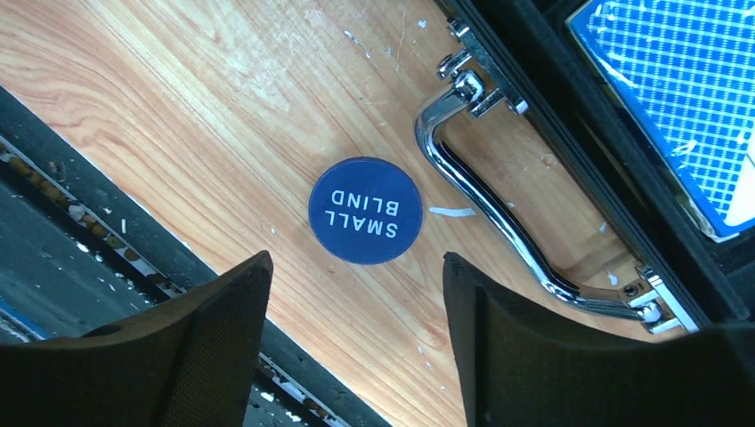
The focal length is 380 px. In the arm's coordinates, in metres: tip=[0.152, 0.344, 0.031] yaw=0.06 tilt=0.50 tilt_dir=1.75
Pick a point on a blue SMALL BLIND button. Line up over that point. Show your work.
Blue SMALL BLIND button: at (365, 202)
Spot straight below the gripper: (362, 246)
Gap right in the image ~ 0.001 m
Gap up in the image ~ 0.019 m
Image right, in the arm's axes = (cos(yaw), sin(yaw)) = (cos(0.06), sin(0.06)) = (0.998, 0.060)
Image up, in the arm's axes = (-sin(yaw), cos(yaw)) = (-0.060, 0.998)
Move = gap right * image right + gap up * image up = 0.001 * (0.998, 0.060) + 0.019 * (-0.060, 0.998) = (0.000, 0.019) m
Goal = tip + move = (0.152, 0.344) + (0.000, 0.019) = (0.152, 0.363) m
Distance to move = sqrt(0.000**2 + 0.019**2) = 0.019 m
Lined up before moving (within 0.02 m)? 0.019 < 0.02, so yes
